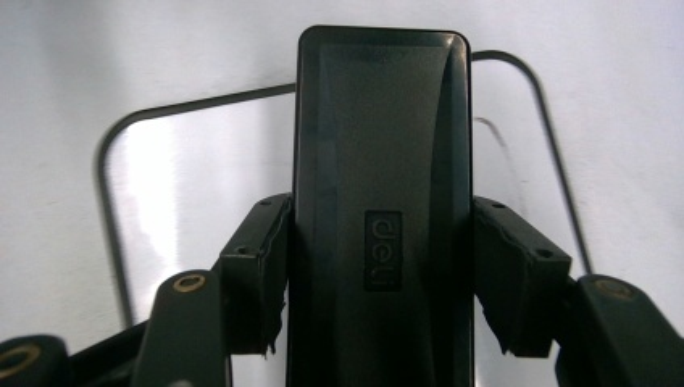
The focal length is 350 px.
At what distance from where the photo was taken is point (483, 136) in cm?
13.3

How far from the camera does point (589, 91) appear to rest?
14.5cm

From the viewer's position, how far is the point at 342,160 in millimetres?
83

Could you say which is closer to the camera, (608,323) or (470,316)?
(608,323)

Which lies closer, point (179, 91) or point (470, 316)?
point (470, 316)

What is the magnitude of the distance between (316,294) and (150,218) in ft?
0.225

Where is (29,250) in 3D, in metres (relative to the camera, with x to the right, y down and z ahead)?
(-0.100, 0.019, 0.112)

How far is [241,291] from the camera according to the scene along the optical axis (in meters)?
0.063

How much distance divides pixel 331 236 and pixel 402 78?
0.042m

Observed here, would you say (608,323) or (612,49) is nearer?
(608,323)

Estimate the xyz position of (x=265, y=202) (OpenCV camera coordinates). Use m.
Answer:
(-0.019, 0.002, 0.090)

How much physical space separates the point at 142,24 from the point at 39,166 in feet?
0.195

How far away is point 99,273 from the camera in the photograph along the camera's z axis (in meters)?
0.114

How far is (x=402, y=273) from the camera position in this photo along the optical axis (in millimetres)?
81

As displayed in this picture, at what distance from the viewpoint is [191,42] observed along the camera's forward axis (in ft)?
0.411

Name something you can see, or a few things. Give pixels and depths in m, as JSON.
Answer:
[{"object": "black case", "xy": [383, 184], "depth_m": 0.083}]

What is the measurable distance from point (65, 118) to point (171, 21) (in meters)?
0.049

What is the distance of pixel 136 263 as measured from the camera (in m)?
0.113
